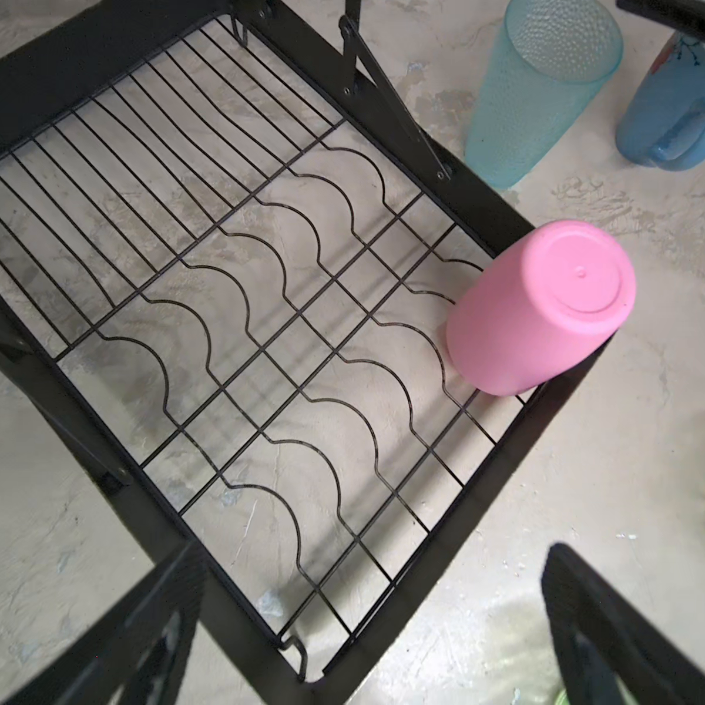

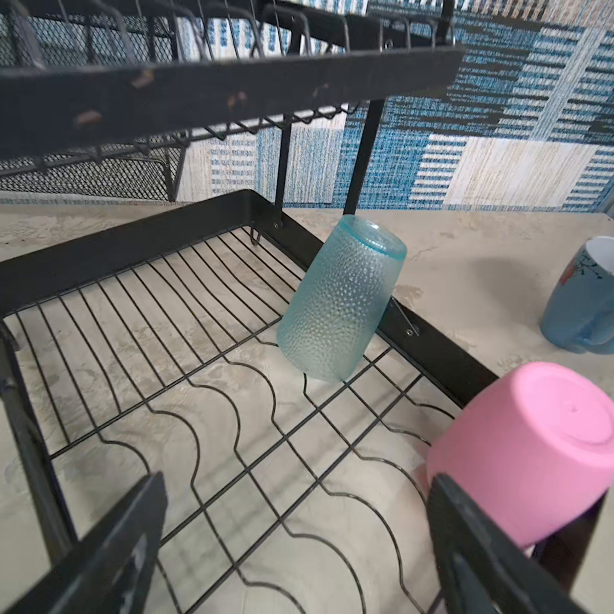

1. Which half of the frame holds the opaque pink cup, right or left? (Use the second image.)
right
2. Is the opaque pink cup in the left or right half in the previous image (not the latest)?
right
